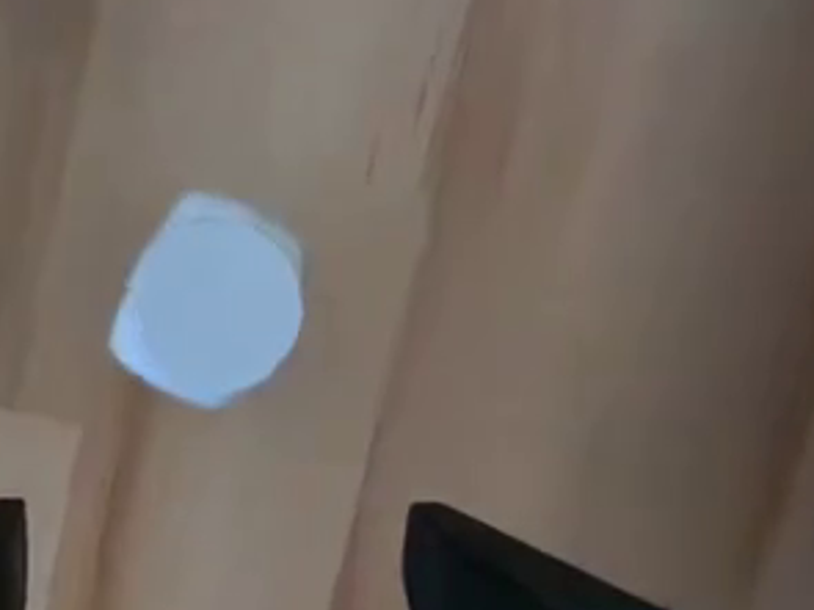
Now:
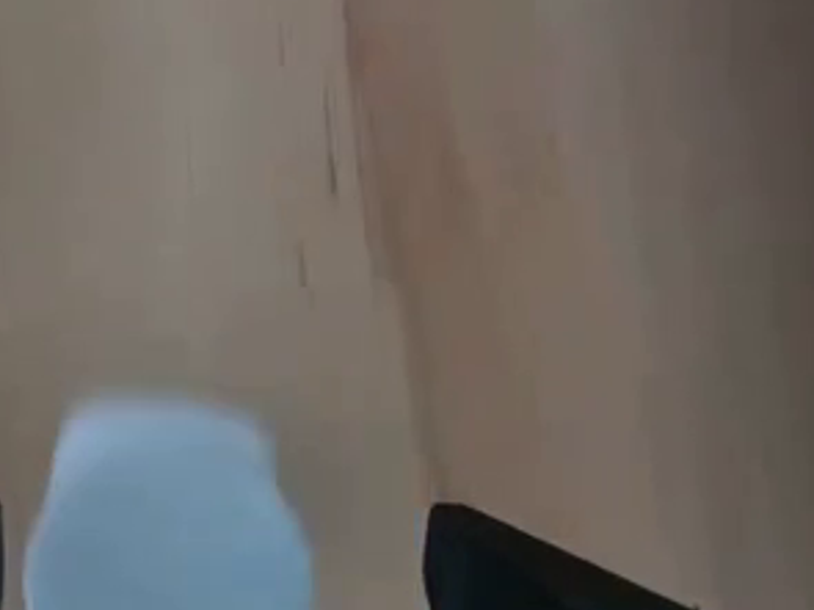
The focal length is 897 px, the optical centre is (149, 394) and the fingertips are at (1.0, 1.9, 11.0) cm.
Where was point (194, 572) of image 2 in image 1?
[233, 302]
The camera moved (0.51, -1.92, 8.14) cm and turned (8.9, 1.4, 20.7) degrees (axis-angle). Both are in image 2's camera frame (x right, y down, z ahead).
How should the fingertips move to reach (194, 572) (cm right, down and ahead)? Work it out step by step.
In image 1: (233, 302)
Lens distortion: small
Without the rotation = (233, 302) rotated by (-8.9, -1.4, -20.7) degrees = (198, 419)
Parallax in y = 419 - 572 = -153 px
Pixels from centre = 419 - 394 = 25 px
Depth = (focal length * move down - pixels from centre * move ahead) / parallax = (897 * (-1.92) - 25 * 8.14) / (-153) = (-1722.24 - 203.5) / (-153) = -1925.74 / (-153) = 12.6 cm
Right of the camera = (x - centre x) * depth / focal length = (194 - 149) * 12.6 / 897 = 0.6 cm
Down from the camera = (y - centre y) * depth / focal length = (572 - 394) * 12.6 / 897 = 2.5 cm
Offset = (right, down, depth) - fingertips = (0.6, 2.5, 12.6) - (1.0, 1.9, 11.0) = (-0.4, 0.6, 1.6) cm
Would the fingertips close on that exact spot? maybe
